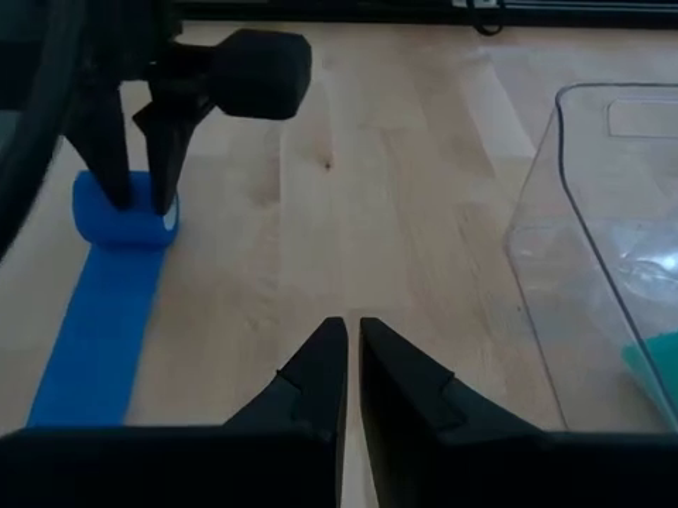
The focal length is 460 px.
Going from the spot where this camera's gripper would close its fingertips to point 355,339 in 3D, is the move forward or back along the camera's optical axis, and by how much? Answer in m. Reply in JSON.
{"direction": "forward", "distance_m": 0.156}

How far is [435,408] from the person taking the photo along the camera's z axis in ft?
0.213

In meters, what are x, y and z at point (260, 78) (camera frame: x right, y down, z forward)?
(-0.033, -0.073, 0.190)

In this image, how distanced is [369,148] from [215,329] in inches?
7.83

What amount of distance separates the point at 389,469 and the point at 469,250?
0.856 ft

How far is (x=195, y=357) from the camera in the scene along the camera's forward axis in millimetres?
256

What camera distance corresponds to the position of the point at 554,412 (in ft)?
0.843

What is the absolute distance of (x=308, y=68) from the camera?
0.219m

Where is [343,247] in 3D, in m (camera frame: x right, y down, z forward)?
(0.003, -0.004, 0.315)

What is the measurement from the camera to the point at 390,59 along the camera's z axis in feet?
1.542

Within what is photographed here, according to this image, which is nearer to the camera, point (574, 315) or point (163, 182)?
point (163, 182)

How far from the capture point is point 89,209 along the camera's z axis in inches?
10.60

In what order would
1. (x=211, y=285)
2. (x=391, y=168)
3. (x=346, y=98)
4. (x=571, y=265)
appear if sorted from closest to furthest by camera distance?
1. (x=211, y=285)
2. (x=571, y=265)
3. (x=391, y=168)
4. (x=346, y=98)

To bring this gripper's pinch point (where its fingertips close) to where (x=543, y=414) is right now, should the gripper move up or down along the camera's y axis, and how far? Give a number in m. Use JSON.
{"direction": "down", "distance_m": 0.068}

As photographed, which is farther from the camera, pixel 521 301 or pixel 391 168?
pixel 391 168

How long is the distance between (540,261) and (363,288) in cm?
12.5

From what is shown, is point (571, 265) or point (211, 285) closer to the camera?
point (211, 285)

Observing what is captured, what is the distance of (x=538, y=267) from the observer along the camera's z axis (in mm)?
320

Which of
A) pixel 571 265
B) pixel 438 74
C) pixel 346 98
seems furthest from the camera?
pixel 438 74

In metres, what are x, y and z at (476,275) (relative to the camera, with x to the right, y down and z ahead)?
(0.090, 0.014, 0.310)

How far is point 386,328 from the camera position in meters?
0.099

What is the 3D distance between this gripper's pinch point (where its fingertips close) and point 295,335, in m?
0.166

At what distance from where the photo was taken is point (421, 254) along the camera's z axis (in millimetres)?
317

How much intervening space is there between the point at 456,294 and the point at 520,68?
299 millimetres

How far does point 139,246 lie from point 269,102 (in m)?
0.151

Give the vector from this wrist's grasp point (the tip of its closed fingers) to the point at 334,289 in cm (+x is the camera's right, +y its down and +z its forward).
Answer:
(-0.6, 0.4, 18.3)

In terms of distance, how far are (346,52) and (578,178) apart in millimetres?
251
